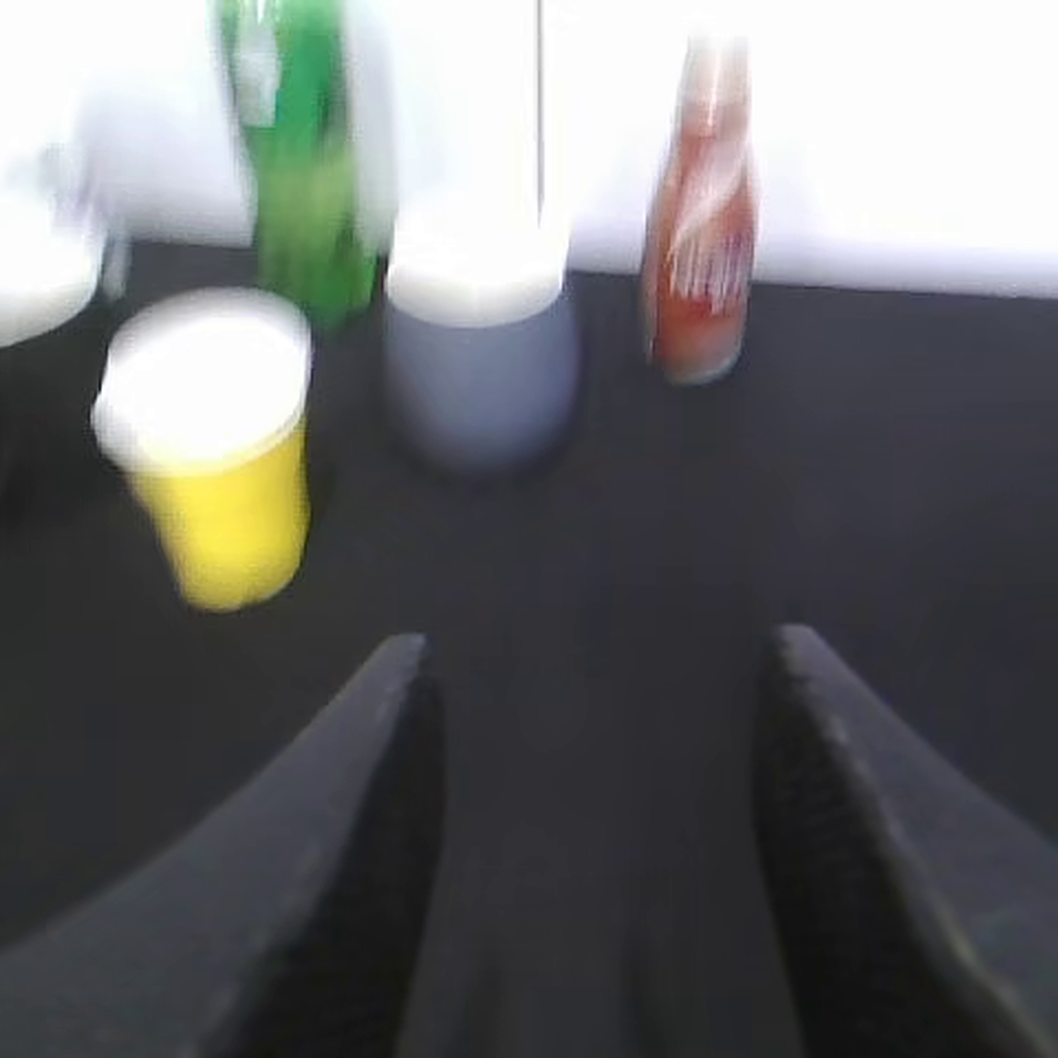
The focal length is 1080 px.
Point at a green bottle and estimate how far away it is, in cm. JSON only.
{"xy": [281, 42], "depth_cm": 47.5}
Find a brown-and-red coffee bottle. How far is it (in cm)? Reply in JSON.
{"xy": [702, 232], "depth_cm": 50.6}
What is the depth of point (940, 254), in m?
0.62
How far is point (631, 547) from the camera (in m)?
0.41
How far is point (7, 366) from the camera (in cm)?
41.1
